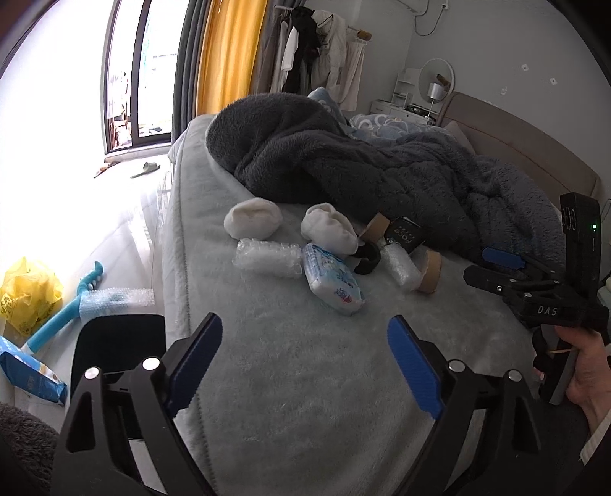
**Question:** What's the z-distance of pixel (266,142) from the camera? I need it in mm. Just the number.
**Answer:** 355

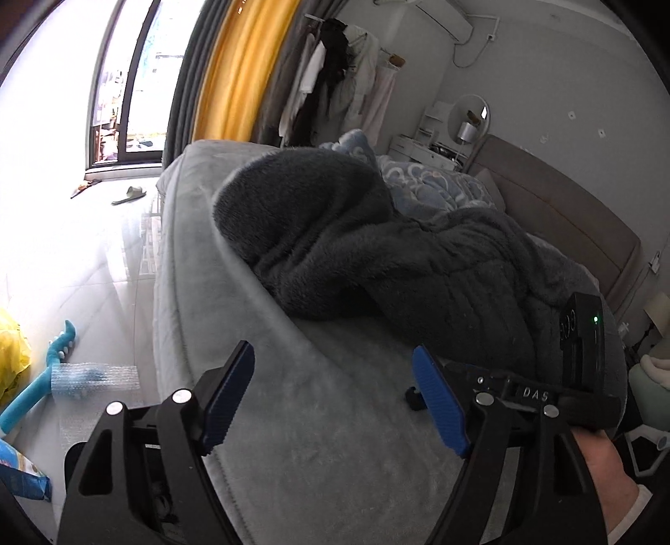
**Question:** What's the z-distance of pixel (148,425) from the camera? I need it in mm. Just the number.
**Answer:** 59

